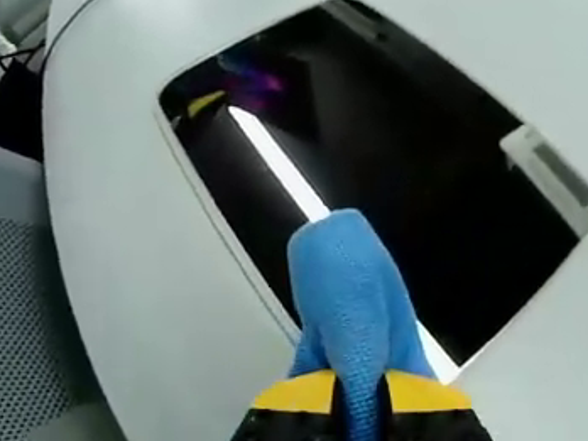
Q1. How far is the bright strip light @ (274, 164) from me, looking through this camera (mm)?
A1. 172

Q2. How far is the cleaning cloth @ (357, 299) from me, looking through this camera (mm)?
A2. 113

Q3. How far is pixel (529, 186) from me, looking through this camera (mm)?
A3. 147

Q4. How far is pixel (372, 423) from me, looking through this camera (mm)?
A4. 90

Q5. How far is pixel (71, 401) from me, looking through this camera (mm)?
A5. 147

Q6. How far is pixel (570, 377) from me, looking through this camera (mm)?
A6. 111

Q7. Camera distance of pixel (369, 264) (mm)?
A7. 121

Q8. Let me check the distance from the bright strip light @ (274, 164) to pixel (570, 377). [mm]
A8. 173

